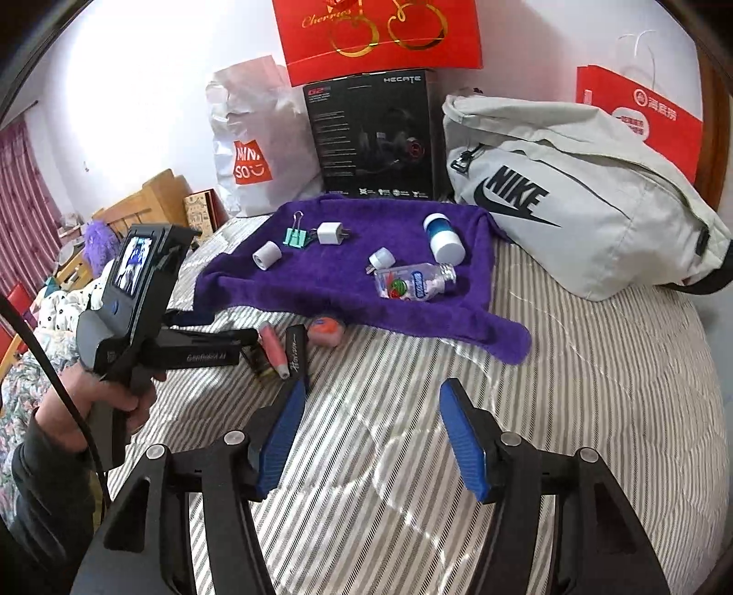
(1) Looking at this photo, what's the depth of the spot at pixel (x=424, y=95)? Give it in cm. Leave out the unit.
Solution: 31.2
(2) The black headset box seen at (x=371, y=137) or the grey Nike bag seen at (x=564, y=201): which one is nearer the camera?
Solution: grey Nike bag
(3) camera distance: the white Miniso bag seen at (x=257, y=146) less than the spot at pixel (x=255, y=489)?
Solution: No.
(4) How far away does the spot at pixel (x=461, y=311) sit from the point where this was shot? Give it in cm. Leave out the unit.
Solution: 22.6
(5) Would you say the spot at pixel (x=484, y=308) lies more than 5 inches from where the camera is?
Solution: Yes.
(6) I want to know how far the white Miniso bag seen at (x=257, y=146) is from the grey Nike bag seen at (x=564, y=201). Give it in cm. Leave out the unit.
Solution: 44.2
